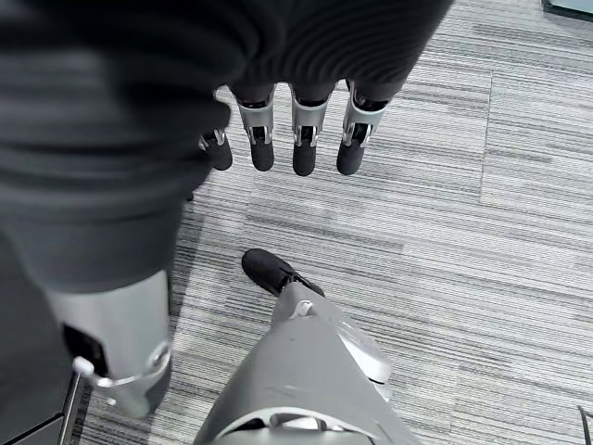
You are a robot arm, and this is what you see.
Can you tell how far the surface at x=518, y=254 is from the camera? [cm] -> 58.4 centimeters
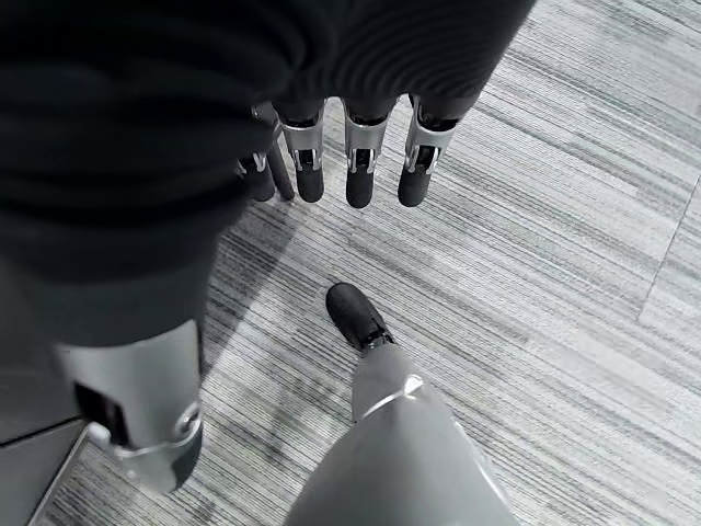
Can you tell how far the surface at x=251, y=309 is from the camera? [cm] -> 59.1 centimeters
